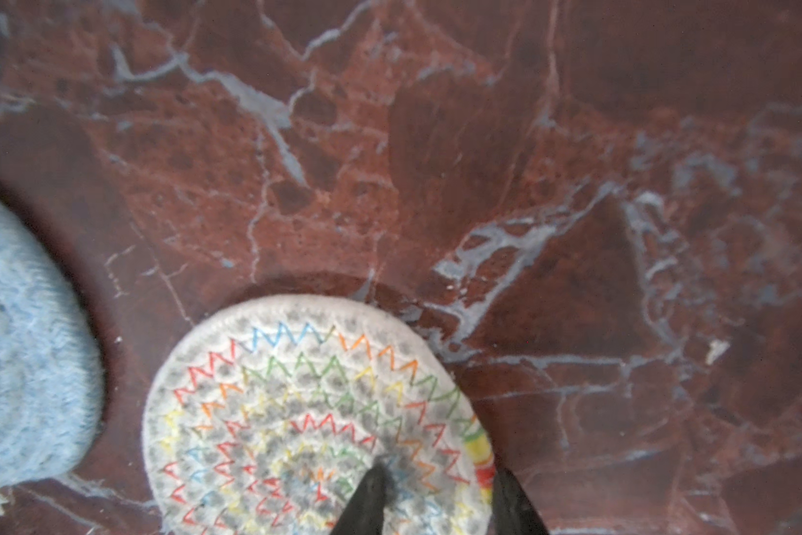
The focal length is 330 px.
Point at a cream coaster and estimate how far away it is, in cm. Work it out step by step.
Location: (306, 435)
Endpoints: (143, 440), (489, 440)
Apparent span = 489 - 143 = 346 px
Physical span ≈ 10.1 cm
Depth = focal length × physical span / apparent span = 330 × 10.1 / 346 = 9.6 cm
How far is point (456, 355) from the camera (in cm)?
9.0
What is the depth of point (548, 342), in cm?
8.6
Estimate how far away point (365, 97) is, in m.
0.075
